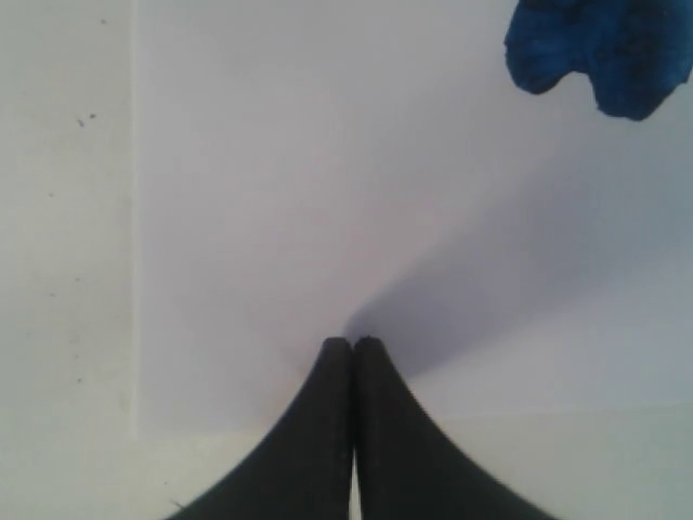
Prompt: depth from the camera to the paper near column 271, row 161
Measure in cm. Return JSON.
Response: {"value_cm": 11}

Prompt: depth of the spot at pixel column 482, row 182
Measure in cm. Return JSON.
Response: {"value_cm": 13}

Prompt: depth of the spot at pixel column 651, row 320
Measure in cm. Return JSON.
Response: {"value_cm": 14}

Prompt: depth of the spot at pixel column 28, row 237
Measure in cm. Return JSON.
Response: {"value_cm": 11}

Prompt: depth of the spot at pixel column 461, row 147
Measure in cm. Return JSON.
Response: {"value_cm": 12}

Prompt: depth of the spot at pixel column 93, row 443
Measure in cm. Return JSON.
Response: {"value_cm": 12}

